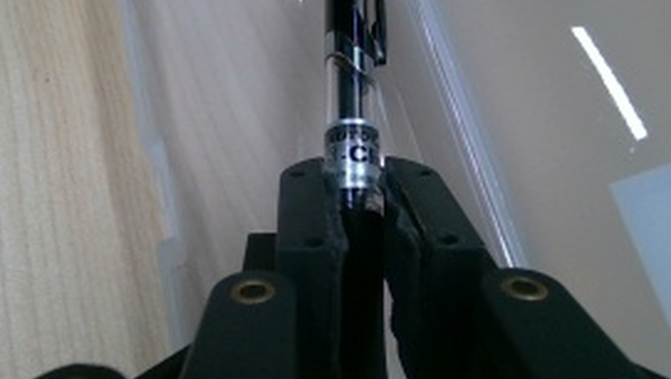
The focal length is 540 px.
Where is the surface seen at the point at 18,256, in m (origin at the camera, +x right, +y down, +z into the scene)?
(-0.069, 0.015, 0.114)

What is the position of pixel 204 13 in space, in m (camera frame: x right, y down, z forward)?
(-0.036, -0.048, 0.142)

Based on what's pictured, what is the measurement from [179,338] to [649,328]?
11.7 cm

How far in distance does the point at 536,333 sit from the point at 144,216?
90mm

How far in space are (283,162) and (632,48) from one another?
120 mm

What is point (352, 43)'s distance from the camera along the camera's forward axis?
101 mm

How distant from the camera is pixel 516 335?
0.063m

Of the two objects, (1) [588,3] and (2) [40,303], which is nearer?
(2) [40,303]

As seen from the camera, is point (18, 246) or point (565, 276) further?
point (565, 276)

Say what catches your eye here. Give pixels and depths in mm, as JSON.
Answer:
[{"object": "black pen", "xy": [357, 3], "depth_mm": 104}]

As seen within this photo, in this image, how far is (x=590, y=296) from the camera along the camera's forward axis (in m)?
0.143

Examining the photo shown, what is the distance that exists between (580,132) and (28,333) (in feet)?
0.493

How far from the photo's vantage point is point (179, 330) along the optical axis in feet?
0.385

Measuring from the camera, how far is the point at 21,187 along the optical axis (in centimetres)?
11.8

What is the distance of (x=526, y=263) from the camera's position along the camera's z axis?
141mm

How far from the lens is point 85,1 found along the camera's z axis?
136 mm

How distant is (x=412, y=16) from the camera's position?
158 mm
